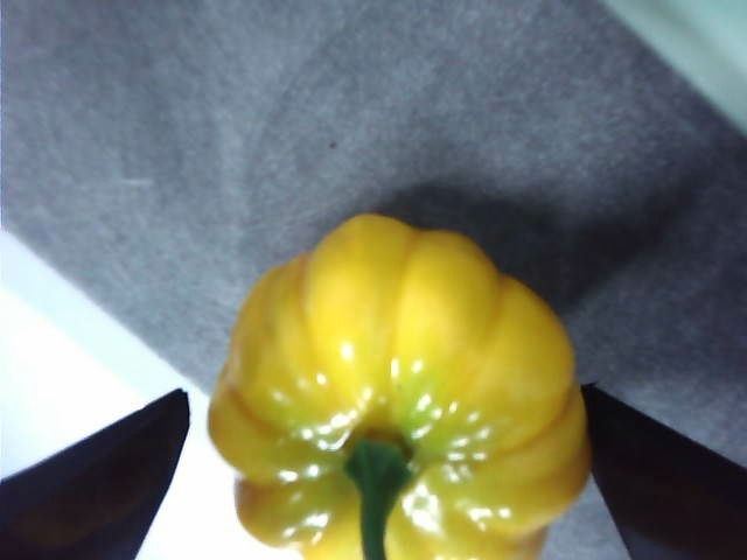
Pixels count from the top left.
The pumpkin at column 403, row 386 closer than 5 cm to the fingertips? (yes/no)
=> Yes
